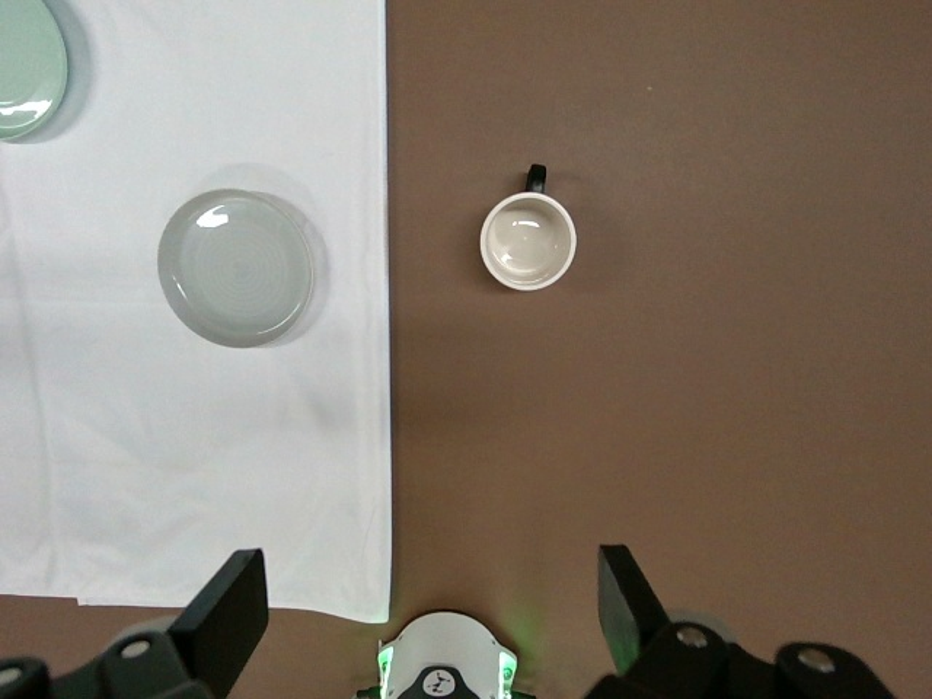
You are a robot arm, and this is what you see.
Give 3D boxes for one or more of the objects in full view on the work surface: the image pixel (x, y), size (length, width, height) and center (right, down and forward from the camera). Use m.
1. white mug: [527, 241]; [0.118, 0.103, 0.036]; [0.065, -0.125, 0.625] m

